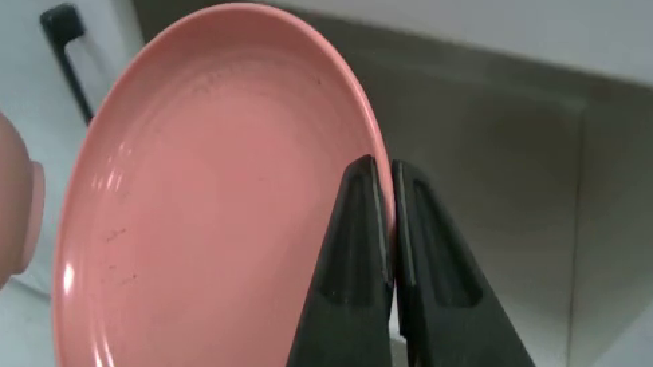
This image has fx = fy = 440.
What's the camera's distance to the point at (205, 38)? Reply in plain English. From the viewpoint of this photo, the point at (205, 38) is 16 cm away.
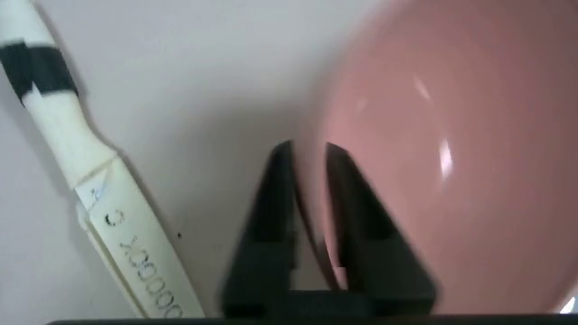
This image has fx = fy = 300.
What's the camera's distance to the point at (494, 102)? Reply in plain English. From the viewpoint of this photo, the point at (494, 102) is 14 cm away.
